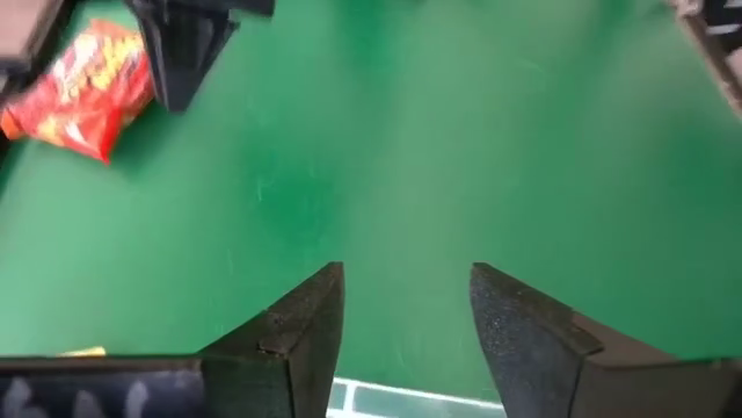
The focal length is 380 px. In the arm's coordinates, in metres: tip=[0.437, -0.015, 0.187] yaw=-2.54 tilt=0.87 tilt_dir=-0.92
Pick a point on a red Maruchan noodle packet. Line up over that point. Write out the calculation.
Red Maruchan noodle packet: at (91, 93)
Spot straight below the gripper: (402, 367)
Error right in the picture ~ -0.287 m
Error up in the picture ~ 0.234 m
Picture right, in the arm's axes = (cos(yaw), sin(yaw)) = (cos(-2.54), sin(-2.54)) = (-0.824, -0.566)
Picture up, in the arm's axes = (-sin(yaw), cos(yaw)) = (0.566, -0.824)
Move = error right * picture right + error up * picture up = -0.287 * (-0.824, -0.566) + 0.234 * (0.566, -0.824) = (0.369, -0.030) m
Target = tip + move = (0.437, -0.015) + (0.369, -0.030) = (0.806, -0.045) m
Length of the move = sqrt(0.369**2 + (-0.030)**2) = 0.370 m
Already lined up (within 0.02 m)? 0.370 >= 0.02, so no
